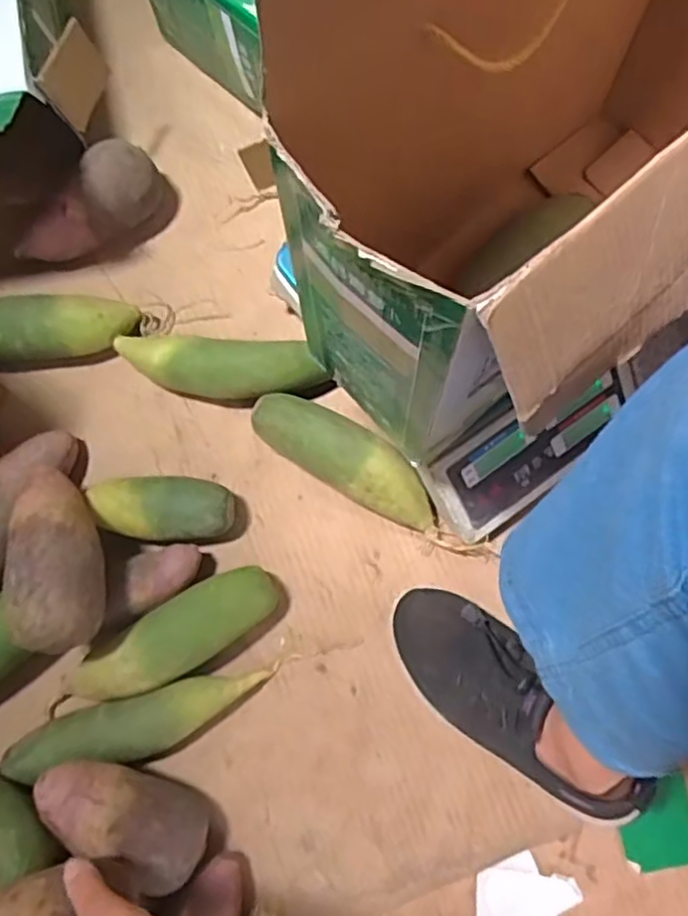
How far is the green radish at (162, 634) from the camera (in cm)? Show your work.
Opposite edges: (77, 696), (273, 577)
Actual size: about 19.7 cm
Size in pixels = sqrt((273 - 77)^2 + (696 - 577)^2) = 229 px
Focal length: about 680 px
Depth = focal length * actual size / size in pixels = 680 * 19.7 / 229 = 58.5 cm
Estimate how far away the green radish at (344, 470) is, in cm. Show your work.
Opposite edges: (254, 405), (434, 519)
Actual size: about 19.6 cm
Size in pixels = sqrt((434 - 254)^2 + (519 - 405)^2) = 213 px
Depth = focal length * actual size / size in pixels = 680 * 19.6 / 213 = 62.6 cm
